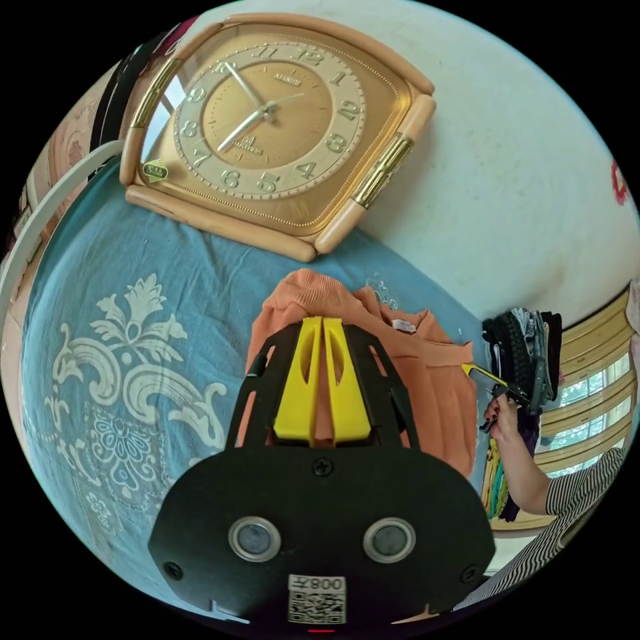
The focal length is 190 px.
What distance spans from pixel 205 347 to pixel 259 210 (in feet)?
0.999

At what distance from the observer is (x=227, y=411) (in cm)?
24.7

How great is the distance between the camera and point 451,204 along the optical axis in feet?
1.481

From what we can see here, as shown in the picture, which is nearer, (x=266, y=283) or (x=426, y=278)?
(x=266, y=283)

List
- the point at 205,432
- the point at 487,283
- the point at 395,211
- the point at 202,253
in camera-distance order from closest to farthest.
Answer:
1. the point at 205,432
2. the point at 202,253
3. the point at 395,211
4. the point at 487,283

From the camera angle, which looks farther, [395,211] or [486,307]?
[486,307]

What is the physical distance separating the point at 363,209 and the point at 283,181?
0.183 meters

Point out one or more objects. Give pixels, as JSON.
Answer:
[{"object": "orange long sleeve", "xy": [427, 373]}, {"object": "large orange-framed clock", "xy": [267, 127]}]

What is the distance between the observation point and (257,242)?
368 millimetres

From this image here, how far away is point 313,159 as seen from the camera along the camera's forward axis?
292 mm

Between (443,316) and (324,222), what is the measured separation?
2.204 ft

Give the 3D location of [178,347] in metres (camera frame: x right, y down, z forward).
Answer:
(-0.232, 0.034, 0.241)

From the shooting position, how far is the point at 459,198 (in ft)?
1.383

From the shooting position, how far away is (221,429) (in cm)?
23.3

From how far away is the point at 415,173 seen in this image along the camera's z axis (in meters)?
0.386

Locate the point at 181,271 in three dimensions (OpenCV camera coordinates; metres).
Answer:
(-0.268, -0.104, 0.280)

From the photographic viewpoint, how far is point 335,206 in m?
0.353

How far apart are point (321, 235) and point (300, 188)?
0.383 ft
